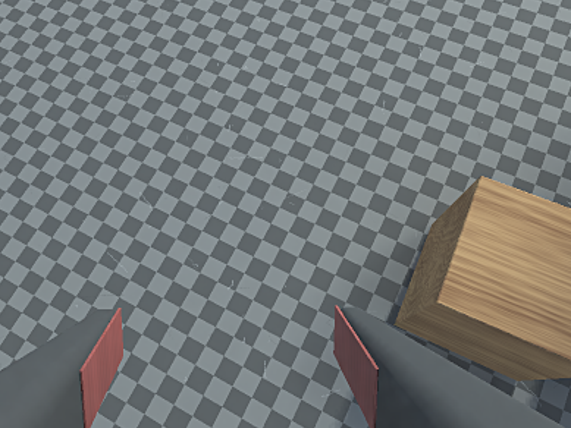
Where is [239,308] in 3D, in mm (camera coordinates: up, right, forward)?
(-41, -20, 200)

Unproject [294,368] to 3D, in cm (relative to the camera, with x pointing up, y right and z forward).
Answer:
(-6.4, 0.3, 19.3)

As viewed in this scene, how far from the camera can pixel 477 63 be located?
10.00 inches

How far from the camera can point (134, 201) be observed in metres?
0.22

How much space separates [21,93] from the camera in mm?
235

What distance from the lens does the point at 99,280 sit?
20.1 centimetres

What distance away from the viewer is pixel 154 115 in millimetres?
234

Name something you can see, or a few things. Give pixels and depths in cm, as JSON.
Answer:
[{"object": "block", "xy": [520, 285], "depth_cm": 16.0}]

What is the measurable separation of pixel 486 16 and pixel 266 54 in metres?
0.12

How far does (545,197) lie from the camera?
0.23 meters

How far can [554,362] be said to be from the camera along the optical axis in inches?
6.29

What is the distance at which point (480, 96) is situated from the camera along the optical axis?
0.25m

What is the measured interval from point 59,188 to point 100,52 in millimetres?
84
